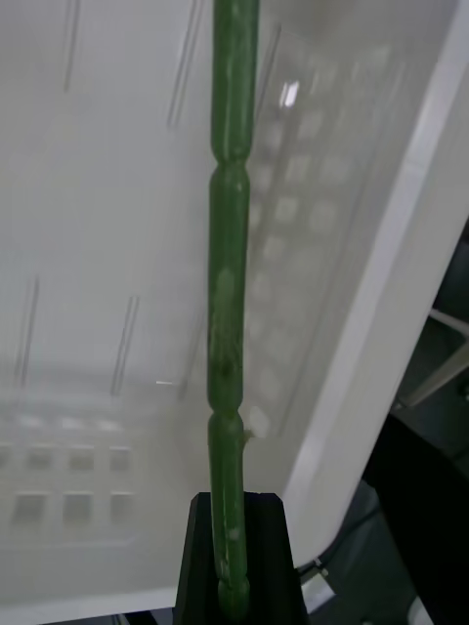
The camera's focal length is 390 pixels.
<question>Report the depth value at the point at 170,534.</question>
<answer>8.5 inches.</answer>
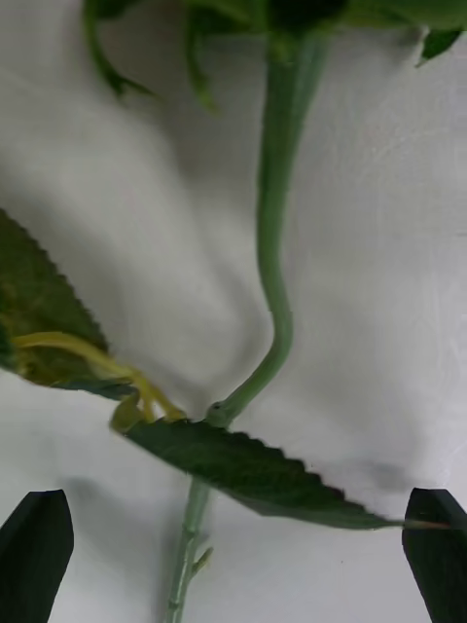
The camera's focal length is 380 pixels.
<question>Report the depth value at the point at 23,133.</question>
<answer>3.0 inches.</answer>
